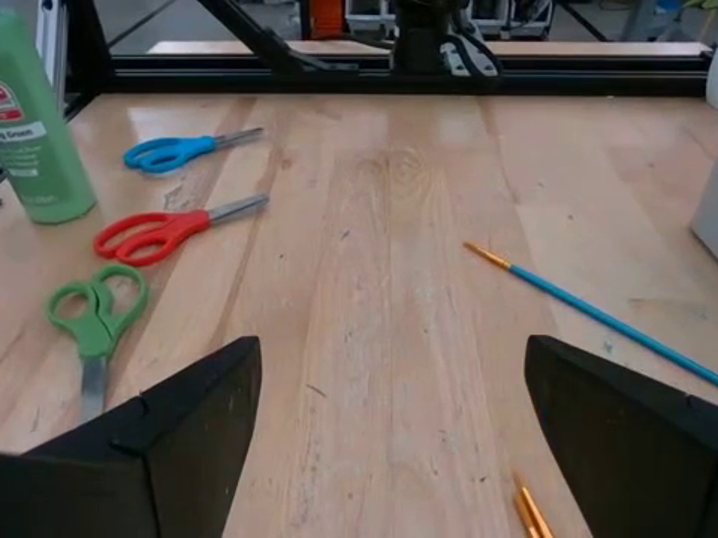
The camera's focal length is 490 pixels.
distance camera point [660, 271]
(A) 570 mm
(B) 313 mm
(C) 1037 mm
B
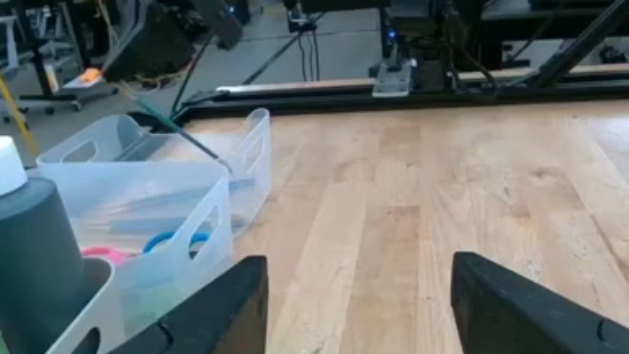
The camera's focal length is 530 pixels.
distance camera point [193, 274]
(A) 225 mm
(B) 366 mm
B
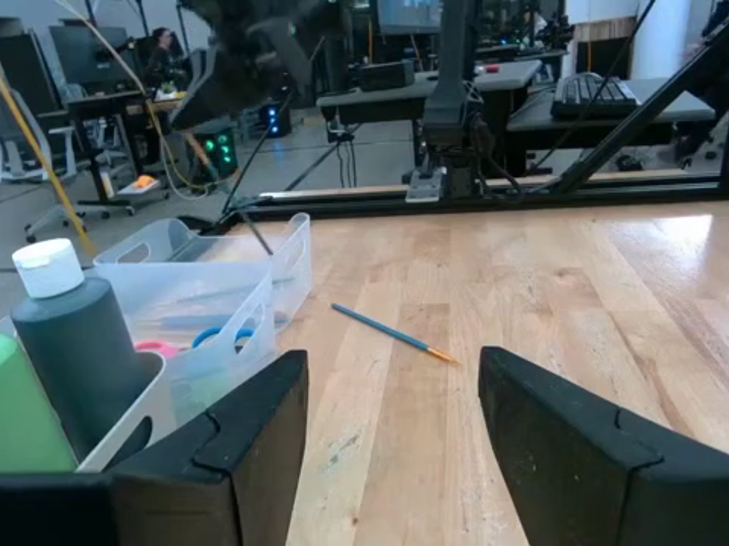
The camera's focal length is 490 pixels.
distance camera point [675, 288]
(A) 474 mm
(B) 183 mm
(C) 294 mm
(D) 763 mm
A
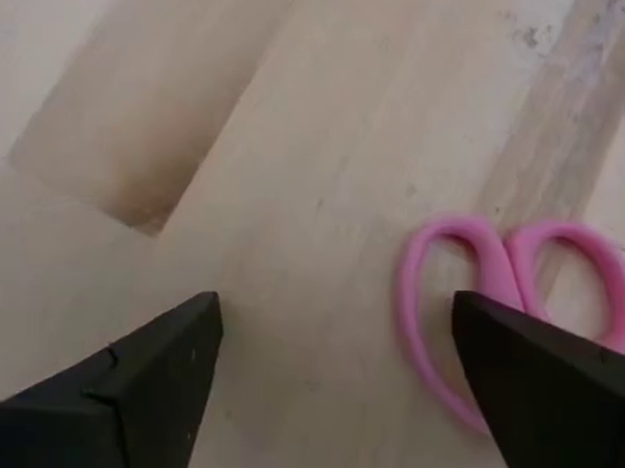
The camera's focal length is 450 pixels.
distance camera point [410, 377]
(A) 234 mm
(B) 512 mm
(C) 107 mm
C
